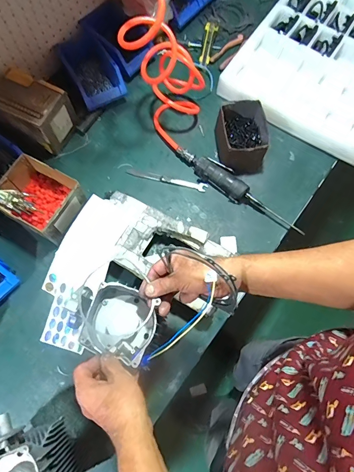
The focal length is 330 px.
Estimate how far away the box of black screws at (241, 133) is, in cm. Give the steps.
Edge pixels: (242, 100), (242, 175)
True size across the view ≈ 18.6 cm
Apparent size = 175 − 100 = 75 px
Distance from the camera = focal length × true size ÷ apparent size = 330 × 18.6 ÷ 75 = 81.8 cm
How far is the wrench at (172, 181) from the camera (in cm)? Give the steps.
Edge pixels: (127, 170), (206, 188)
True size across the view ≈ 20.5 cm
Apparent size = √((206 − 127)² + (188 − 170)²) = 81 px
Distance from the camera = focal length × true size ÷ apparent size = 330 × 20.5 ÷ 81 = 83.5 cm
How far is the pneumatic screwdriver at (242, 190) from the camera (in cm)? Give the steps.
Edge pixels: (178, 150), (304, 234)
True size across the view ≈ 37.1 cm
Apparent size = √((304 − 178)² + (234 − 150)²) = 151 px
Distance from the camera = focal length × true size ÷ apparent size = 330 × 37.1 ÷ 151 = 81.1 cm
